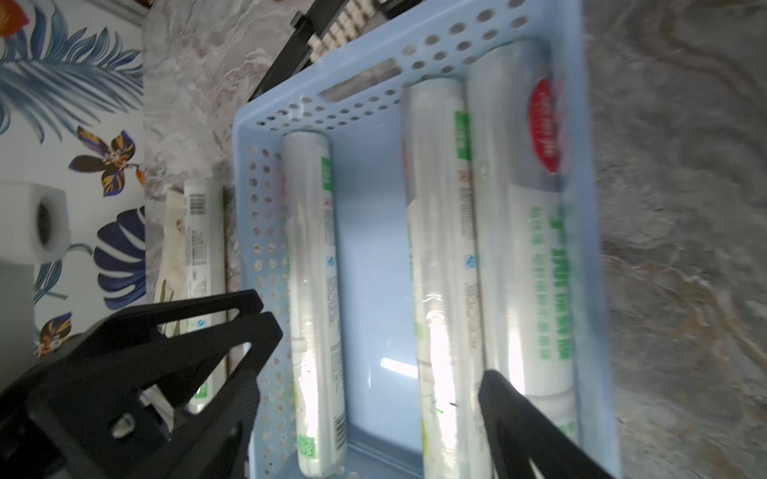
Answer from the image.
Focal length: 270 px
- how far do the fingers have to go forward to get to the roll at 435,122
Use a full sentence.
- Projected onto the approach axis, the distance from the fingertips to the roll at 435,122 comes to 127 mm.
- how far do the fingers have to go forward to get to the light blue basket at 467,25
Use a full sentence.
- Projected onto the approach axis, the distance from the fingertips to the light blue basket at 467,25 comes to 113 mm.
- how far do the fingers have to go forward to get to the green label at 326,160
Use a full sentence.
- Projected onto the approach axis, the distance from the fingertips to the green label at 326,160 comes to 200 mm.
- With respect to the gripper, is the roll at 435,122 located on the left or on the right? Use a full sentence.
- To center on the roll at 435,122, the arm must translate right.
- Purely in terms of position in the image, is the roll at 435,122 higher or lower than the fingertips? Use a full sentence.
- The roll at 435,122 is higher in the image.
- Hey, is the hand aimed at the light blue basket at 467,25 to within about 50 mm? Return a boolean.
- false
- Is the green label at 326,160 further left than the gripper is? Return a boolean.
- true
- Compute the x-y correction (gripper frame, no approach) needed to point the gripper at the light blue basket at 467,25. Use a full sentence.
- It's 49 mm right and 118 mm up in the gripper's frame.
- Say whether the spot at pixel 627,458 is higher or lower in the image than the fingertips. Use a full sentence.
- In the image, the spot at pixel 627,458 appears lower than the fingertips.
